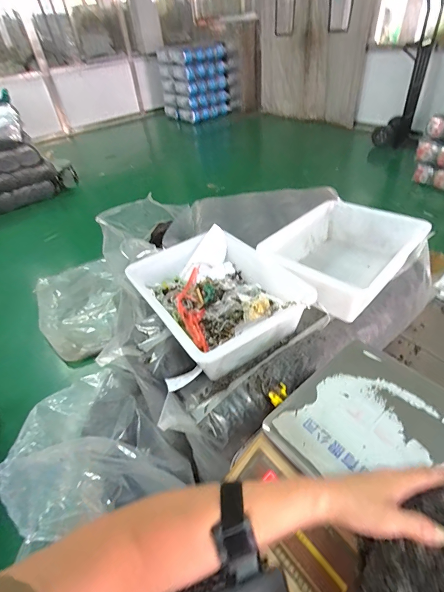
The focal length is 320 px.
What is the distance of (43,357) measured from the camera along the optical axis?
1653 millimetres

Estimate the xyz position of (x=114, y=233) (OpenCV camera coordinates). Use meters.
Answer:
(-0.469, -0.274, 1.399)

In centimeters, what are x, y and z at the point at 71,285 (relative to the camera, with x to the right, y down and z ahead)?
(-93.4, -6.7, 199.0)

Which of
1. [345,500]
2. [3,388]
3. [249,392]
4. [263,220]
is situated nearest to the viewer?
[345,500]

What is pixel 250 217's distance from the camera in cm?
146.4

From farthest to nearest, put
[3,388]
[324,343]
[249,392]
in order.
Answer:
[3,388] > [324,343] > [249,392]

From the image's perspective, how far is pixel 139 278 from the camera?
29.71 inches

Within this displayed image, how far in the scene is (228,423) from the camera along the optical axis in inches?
22.44

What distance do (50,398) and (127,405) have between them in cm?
24.1

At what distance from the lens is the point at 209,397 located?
1.928 ft

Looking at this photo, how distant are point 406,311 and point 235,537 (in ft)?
2.229

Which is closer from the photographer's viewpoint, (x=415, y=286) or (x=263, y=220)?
(x=415, y=286)

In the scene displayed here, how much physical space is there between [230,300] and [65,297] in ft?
5.099

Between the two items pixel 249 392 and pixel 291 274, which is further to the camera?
pixel 291 274

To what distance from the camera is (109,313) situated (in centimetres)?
184.7

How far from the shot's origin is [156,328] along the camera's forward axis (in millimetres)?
733

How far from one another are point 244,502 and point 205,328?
15.72 inches

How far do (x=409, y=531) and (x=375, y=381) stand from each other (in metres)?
0.223

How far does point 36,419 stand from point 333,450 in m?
0.880

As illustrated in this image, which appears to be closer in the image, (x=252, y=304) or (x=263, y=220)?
(x=252, y=304)

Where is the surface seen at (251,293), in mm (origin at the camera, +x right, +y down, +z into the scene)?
(64, -5, 699)

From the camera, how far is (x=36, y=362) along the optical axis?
1671 millimetres

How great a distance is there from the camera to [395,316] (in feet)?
2.469
